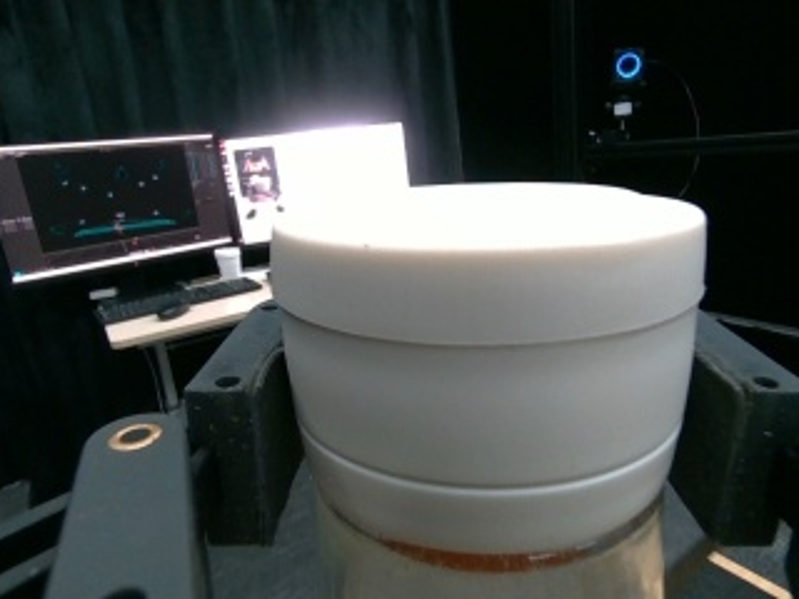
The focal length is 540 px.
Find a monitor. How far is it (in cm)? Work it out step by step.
Pixel: (108, 205)
Edge pixels: (97, 142), (114, 268)
Size in the image = √((114 − 97)² + (268 − 142)²) = 127 px
Real size ≈ 35.5 cm
Distance from the camera = focal length × real size ÷ size in the image = 540 × 35.5 ÷ 127 = 150.9 cm
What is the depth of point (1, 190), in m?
1.39
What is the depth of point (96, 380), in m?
1.73
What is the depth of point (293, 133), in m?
1.79
